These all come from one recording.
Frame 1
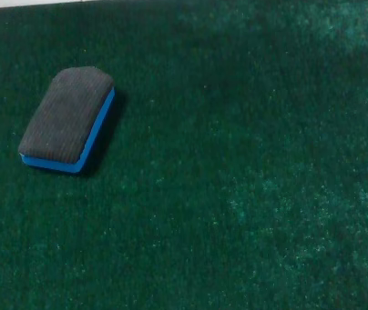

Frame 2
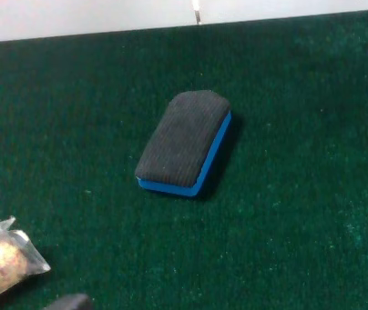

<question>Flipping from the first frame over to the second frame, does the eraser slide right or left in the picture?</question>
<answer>right</answer>
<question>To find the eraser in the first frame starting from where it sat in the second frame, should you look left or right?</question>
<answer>left</answer>
